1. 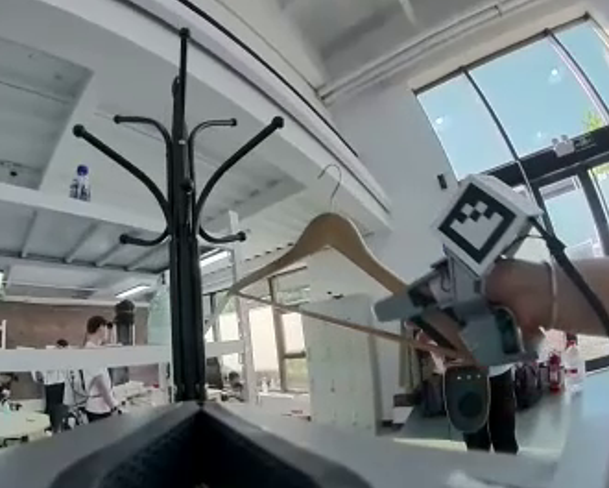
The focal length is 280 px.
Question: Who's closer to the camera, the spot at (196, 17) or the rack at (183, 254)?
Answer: The rack at (183, 254)

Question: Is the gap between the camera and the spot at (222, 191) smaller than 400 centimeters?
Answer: Yes

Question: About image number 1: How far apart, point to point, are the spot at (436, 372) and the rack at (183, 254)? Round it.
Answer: ~351 centimeters

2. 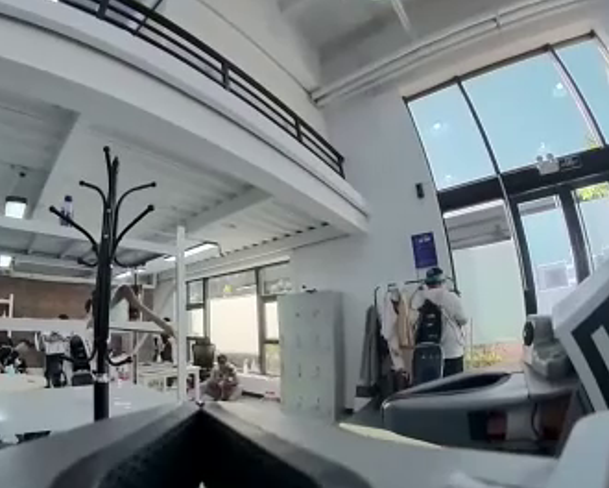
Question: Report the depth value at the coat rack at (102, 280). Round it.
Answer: ~68 centimeters

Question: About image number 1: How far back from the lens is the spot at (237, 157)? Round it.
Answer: ~45 centimeters

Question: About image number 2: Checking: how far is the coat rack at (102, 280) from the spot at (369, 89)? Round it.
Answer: ~497 centimeters

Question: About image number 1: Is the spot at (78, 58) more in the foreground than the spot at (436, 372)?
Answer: Yes

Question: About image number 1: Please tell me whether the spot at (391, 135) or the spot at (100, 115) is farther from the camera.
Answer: The spot at (391, 135)

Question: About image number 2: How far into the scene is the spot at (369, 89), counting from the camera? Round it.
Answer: ~453 centimeters

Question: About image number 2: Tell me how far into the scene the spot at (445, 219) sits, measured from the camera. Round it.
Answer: ~406 centimeters

